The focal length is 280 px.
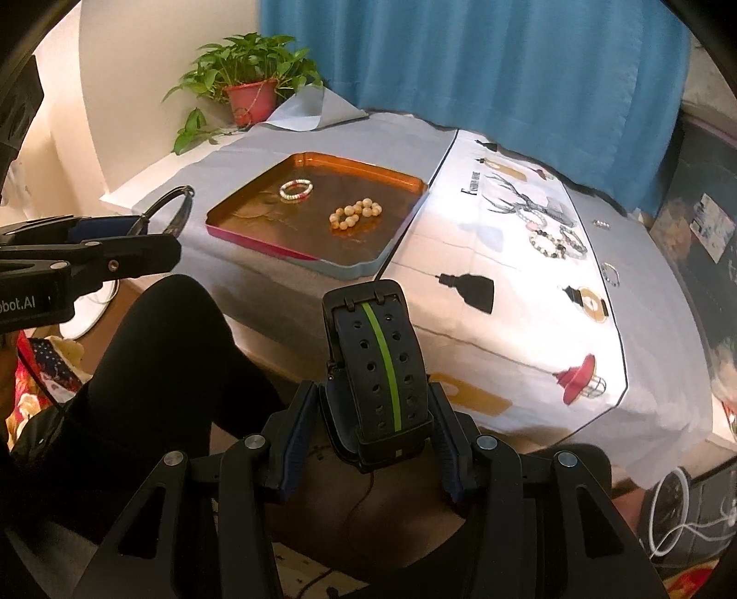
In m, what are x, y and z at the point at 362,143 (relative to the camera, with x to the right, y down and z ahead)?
(-0.016, -0.372, 0.547)

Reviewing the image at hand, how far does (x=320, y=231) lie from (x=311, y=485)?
1.928 feet

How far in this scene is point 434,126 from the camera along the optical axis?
670 mm

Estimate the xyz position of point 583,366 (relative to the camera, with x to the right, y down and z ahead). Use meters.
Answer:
(0.227, 0.058, 0.235)

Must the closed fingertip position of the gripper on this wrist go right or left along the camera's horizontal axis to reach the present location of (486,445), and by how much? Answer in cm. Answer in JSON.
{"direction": "right", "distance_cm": 3.3}

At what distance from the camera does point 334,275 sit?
27.8 cm

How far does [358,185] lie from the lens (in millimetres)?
415

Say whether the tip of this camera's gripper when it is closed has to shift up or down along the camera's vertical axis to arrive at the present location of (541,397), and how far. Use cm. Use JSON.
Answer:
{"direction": "down", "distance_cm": 6.2}

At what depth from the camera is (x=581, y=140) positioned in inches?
18.05

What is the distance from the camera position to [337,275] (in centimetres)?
27.7

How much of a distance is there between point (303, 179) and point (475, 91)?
566 millimetres

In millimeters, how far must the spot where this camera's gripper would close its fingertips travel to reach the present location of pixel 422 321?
156

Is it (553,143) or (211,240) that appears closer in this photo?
(211,240)

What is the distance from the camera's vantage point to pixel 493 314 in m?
0.269

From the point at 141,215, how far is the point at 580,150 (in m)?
0.833

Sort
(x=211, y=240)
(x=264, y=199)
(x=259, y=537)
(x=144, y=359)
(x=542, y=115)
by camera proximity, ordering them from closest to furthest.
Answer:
(x=259, y=537), (x=144, y=359), (x=211, y=240), (x=264, y=199), (x=542, y=115)

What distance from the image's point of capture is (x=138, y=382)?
19.5 cm

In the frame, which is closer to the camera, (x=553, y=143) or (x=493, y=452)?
(x=493, y=452)

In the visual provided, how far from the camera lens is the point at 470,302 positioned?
0.907ft

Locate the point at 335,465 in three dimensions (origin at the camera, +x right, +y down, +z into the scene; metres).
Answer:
(-0.085, 0.382, 0.628)

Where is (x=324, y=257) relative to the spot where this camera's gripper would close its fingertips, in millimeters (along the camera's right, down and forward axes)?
(-50, -95, 174)

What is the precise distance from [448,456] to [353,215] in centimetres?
31.6

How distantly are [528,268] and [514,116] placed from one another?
50.7 cm

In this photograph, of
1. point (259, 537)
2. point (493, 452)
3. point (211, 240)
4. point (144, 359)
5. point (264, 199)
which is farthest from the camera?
point (264, 199)

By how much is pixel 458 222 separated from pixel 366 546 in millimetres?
707

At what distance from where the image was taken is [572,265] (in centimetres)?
34.2
